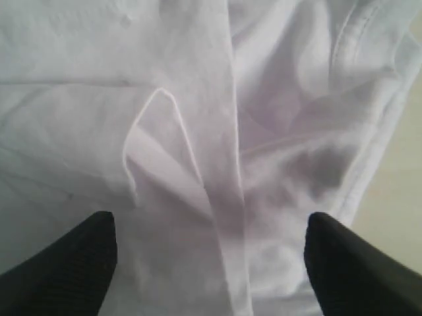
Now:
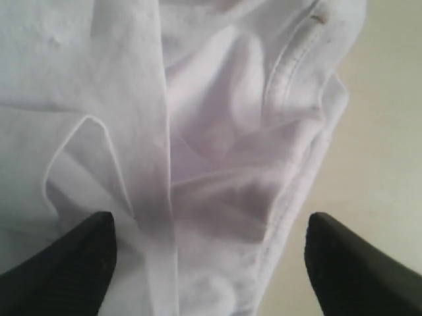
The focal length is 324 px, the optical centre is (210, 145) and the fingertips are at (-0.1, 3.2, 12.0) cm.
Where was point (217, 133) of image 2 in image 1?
[282, 102]
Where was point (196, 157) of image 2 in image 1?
[258, 128]
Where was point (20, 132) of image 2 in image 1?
[98, 107]
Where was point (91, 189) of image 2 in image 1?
[164, 161]
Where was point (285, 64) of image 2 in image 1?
[353, 24]
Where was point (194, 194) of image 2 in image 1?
[263, 161]
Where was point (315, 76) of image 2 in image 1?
[387, 35]
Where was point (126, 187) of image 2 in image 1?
[195, 157]
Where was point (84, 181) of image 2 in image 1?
[157, 153]
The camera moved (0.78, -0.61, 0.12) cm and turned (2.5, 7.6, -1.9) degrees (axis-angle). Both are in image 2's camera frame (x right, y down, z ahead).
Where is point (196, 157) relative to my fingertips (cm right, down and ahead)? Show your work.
Match in image 1: (258, 128)
Lens distortion: small
Without the rotation = (258, 128) rotated by (-2.5, -7.6, 1.9) degrees = (215, 143)
Shift in x = 215 - 196 = 19 px
Pixels from centre = 215 - 210 = 5 px
Depth = (focal length * move right - pixels from centre * move ahead) / shift = (324 * 0.78 - 5 * 0.12) / 19 = (252.72 - 0.6) / 19 = 252.12 / 19 = 13.3 cm
Right of the camera = (x - centre x) * depth / focal length = (196 - 210) * 13.3 / 324 = -0.6 cm
Down from the camera = (y - centre y) * depth / focal length = (157 - 145) * 13.3 / 324 = 0.5 cm
From the fingertips = (right, down, depth) - fingertips = (-0.6, 0.5, 13.3) - (-0.1, 3.2, 12.0) = (-0.5, -2.7, 1.3) cm
Between the fingers? no
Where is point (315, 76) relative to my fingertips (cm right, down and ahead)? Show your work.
Match in image 1: (387, 35)
Lens distortion: small, but the shift is too small to rely on once the turn is undone
Estimated depth ~ 14.4 cm
Right of the camera = (x - centre x) * depth / focal length = (315 - 210) * 14.4 / 324 = 4.7 cm
Down from the camera = (y - centre y) * depth / focal length = (76 - 145) * 14.4 / 324 = -3.1 cm
From the fingertips = (right, down, depth) - fingertips = (4.7, -3.1, 14.4) - (-0.1, 3.2, 12.0) = (4.8, -6.3, 2.4) cm
Between the fingers? no
